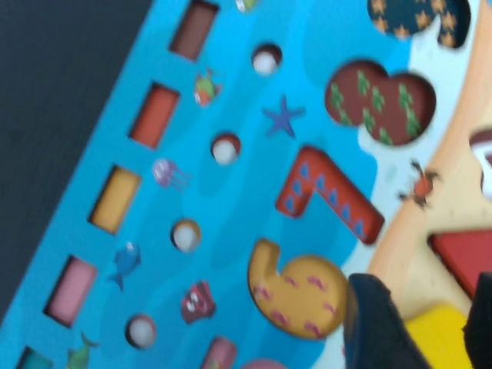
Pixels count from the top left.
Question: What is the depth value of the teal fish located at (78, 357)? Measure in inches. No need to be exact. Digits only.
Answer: 7

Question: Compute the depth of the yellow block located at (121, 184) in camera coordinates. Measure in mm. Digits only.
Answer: 188

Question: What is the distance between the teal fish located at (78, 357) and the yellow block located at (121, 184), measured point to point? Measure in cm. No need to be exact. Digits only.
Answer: 7

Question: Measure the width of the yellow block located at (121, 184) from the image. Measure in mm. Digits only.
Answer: 13

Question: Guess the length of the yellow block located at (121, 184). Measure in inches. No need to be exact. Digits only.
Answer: 1

